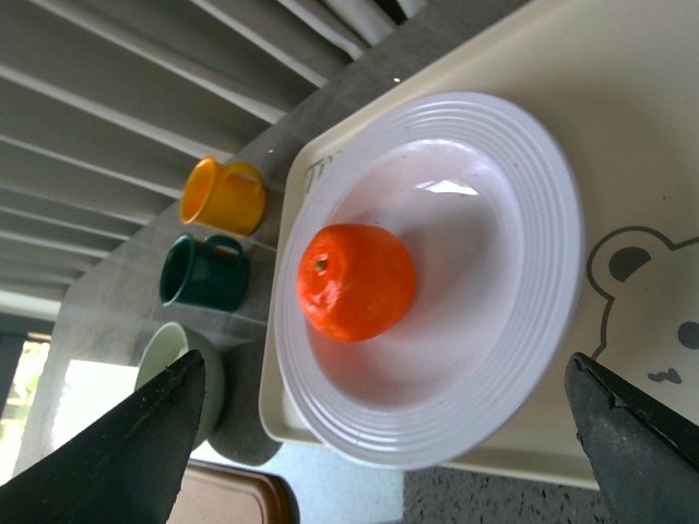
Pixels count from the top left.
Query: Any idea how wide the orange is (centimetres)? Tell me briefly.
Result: The orange is roughly 7.2 cm across.
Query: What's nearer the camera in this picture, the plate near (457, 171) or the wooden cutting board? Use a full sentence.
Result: Between the plate near (457, 171) and the wooden cutting board, the one that comes first in depth is the plate.
